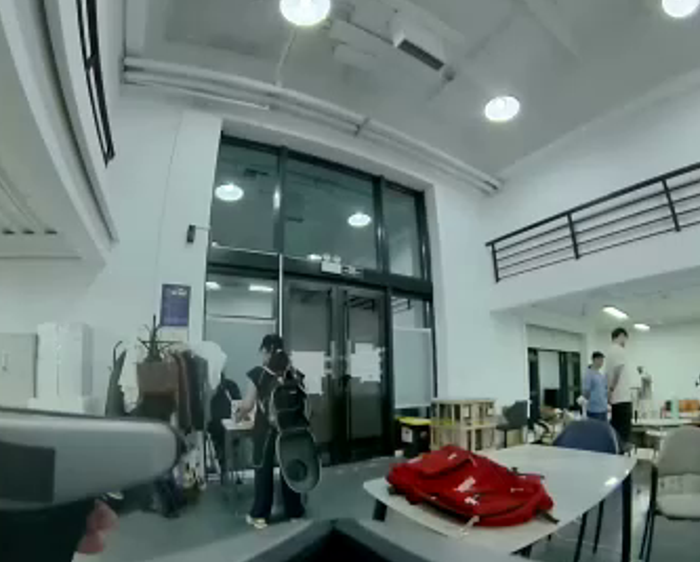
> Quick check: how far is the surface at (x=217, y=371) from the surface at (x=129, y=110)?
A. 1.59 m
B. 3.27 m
B
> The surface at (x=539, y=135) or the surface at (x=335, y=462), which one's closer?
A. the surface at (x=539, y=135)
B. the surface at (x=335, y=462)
B
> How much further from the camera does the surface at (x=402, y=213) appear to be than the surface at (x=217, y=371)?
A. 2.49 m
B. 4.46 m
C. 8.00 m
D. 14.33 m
A
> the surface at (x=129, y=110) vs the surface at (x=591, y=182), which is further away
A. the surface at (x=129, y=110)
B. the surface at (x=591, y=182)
B
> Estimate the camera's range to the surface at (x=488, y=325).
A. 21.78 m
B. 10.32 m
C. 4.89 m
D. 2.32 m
C
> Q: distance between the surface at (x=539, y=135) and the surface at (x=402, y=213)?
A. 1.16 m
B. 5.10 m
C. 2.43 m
C
